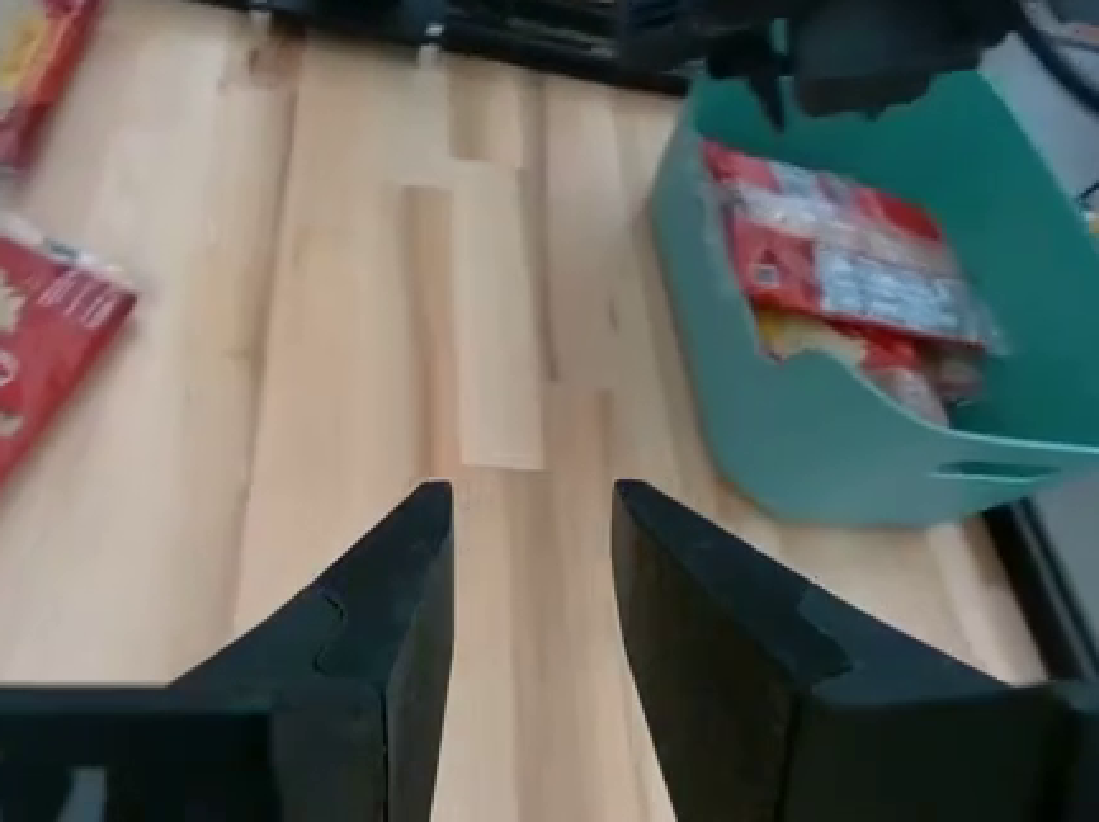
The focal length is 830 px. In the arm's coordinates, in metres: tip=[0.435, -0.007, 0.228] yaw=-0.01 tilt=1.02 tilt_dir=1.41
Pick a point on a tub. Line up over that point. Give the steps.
Tub: pixel (876, 457)
Going straight down, the gripper lands at: (331, 804)
Offset right in the image ≈ 0.200 m
Offset up in the image ≈ 0.122 m
Image right, in the arm's axes = (cos(yaw), sin(yaw)) = (cos(-0.01), sin(-0.01)) = (1.000, -0.010)
Image up, in the arm's axes = (-sin(yaw), cos(yaw)) = (0.010, 1.000)
Move = offset right · image right + offset up · image up = 0.200 · (1.000, -0.010) + 0.122 · (0.010, 1.000) = (0.201, 0.120) m
New position = tip + move = (0.435, -0.007) + (0.201, 0.120) = (0.636, 0.113) m
Distance to move = √(0.201² + 0.120²) = 0.234 m
Lined up already (within 0.02 m)? 0.234 ≥ 0.02, so no
